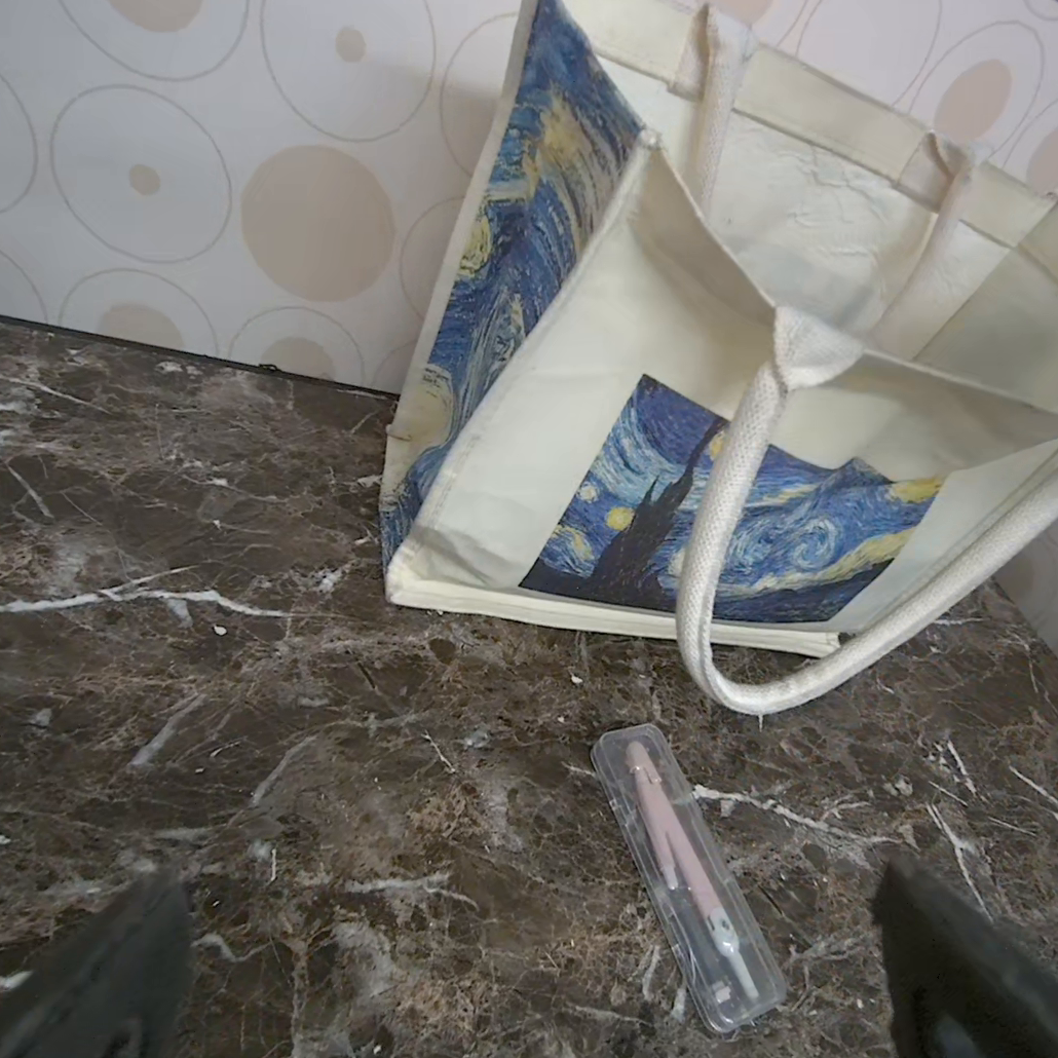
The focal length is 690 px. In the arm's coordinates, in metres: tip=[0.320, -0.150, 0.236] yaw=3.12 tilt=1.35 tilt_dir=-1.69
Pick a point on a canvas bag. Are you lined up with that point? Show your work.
Canvas bag: pixel (705, 250)
Going straight down, the gripper lands: below the picture
Offset right in the picture ≈ 0.050 m
Offset up in the picture ≈ 0.190 m
Picture right, in the arm's axes = (cos(yaw), sin(yaw)) = (cos(3.12), sin(3.12)) = (-1.000, 0.022)
Picture up, in the arm's axes = (-sin(yaw), cos(yaw)) = (-0.022, -1.000)
Move = offset right × picture right + offset up × picture up = 0.050 × (-1.000, 0.022) + 0.190 × (-0.022, -1.000) = (-0.054, -0.189) m
Target = tip + move = (0.320, -0.150) + (-0.054, -0.189) = (0.266, -0.339) m
Length of the move = √((-0.054)² + (-0.189)²) = 0.197 m
Lined up (within 0.02 m)? 0.197 ≥ 0.02, so no
